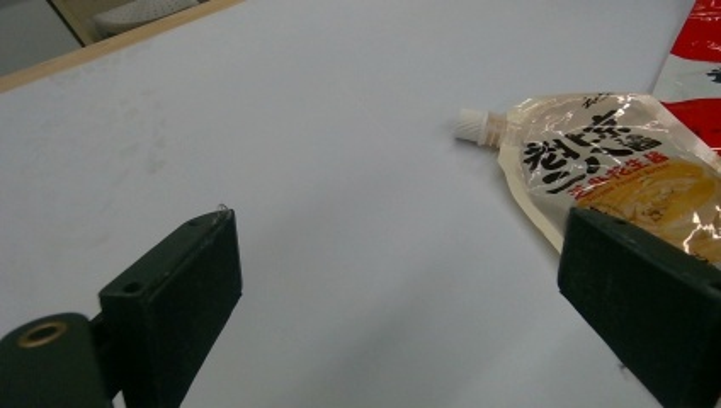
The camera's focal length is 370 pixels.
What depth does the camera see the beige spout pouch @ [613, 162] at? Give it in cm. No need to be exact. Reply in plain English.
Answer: The camera is 18 centimetres from the beige spout pouch @ [613, 162].
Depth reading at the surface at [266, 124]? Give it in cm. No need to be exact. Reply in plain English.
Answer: 25 centimetres from the camera.
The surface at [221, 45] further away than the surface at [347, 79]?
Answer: yes
